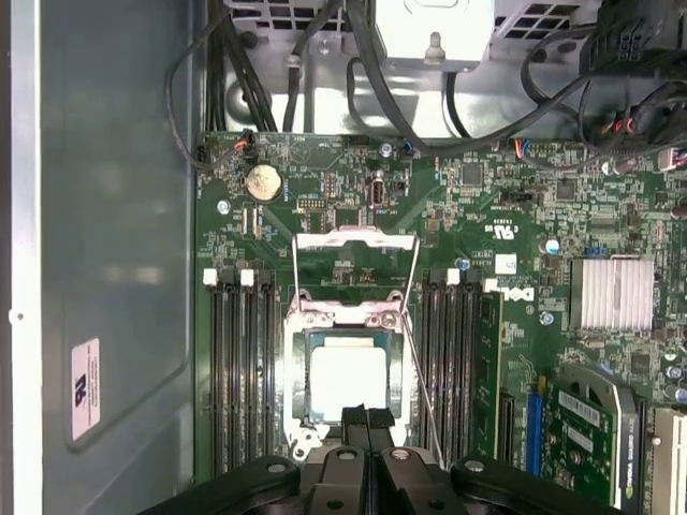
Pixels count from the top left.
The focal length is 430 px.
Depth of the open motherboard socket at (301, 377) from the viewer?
~253 mm.

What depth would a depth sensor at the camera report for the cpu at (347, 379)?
~249 mm.

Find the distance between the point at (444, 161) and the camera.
~255 mm.

